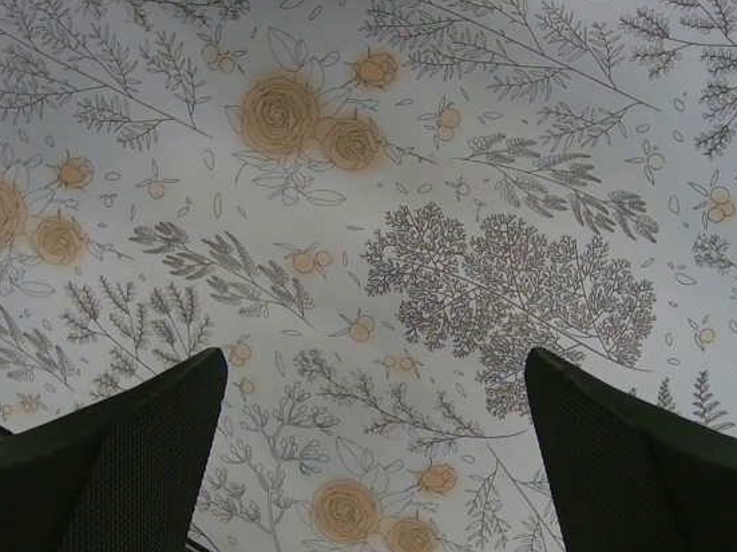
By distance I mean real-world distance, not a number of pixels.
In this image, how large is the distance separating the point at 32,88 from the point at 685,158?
345 mm

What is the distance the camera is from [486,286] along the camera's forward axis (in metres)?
0.275

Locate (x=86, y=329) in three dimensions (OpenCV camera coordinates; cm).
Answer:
(-15.9, 3.0, 29.7)

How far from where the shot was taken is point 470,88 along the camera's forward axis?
0.268m

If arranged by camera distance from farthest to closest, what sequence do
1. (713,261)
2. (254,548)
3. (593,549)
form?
(254,548)
(713,261)
(593,549)

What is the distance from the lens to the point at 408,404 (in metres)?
0.284

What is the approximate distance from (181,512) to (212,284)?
18.5cm

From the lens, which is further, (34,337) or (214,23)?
(34,337)

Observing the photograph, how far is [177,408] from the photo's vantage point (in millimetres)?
114

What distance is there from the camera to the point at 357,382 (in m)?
0.286

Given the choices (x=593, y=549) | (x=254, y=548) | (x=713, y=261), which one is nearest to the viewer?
(x=593, y=549)

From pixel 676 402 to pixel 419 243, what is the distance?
0.160 m

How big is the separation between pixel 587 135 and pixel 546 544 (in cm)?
22.2

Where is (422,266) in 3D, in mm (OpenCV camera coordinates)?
(28, -5, 277)

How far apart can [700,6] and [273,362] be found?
282 millimetres

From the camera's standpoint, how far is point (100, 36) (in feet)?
0.927

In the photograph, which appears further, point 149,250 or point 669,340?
point 149,250

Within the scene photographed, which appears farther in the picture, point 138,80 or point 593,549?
point 138,80

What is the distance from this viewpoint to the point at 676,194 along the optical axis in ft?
0.863

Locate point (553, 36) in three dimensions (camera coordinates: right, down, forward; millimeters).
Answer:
(92, -120, 263)

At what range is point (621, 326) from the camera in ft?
0.888

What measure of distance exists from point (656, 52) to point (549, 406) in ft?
0.716

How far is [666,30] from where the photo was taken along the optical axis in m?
0.258
